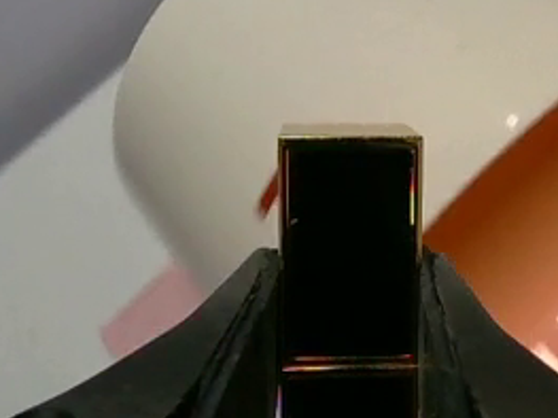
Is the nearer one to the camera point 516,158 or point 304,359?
point 304,359

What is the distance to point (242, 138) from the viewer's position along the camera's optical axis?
299 mm

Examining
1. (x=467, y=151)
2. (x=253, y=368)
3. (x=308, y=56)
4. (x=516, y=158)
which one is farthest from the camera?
(x=516, y=158)

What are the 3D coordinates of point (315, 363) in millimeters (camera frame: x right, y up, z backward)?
(6, -25, -138)

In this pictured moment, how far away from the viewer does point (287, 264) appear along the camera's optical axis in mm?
137

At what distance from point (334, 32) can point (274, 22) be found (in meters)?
0.027

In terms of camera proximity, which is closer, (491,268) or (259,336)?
(259,336)

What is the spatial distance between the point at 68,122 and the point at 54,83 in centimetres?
5.5

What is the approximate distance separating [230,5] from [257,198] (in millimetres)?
81

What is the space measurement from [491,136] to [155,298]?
37.8 cm

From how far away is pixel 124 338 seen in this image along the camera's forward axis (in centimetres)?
57.7

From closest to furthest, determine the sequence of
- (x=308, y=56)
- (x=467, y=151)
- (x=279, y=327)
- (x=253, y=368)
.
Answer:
(x=253, y=368) < (x=279, y=327) < (x=467, y=151) < (x=308, y=56)

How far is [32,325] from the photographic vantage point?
24.36 inches

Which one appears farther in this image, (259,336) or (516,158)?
(516,158)

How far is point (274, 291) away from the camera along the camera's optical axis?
0.126 meters

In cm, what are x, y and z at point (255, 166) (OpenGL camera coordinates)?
(-0.7, 1.5, -29.2)

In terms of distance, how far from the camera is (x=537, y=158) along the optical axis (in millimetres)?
312

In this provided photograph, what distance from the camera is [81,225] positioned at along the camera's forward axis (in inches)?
25.38

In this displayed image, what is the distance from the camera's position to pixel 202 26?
325 millimetres

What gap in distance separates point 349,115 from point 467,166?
0.048 metres

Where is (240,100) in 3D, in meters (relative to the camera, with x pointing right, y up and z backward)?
(-0.013, 0.039, -0.303)

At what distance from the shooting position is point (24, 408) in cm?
58.9
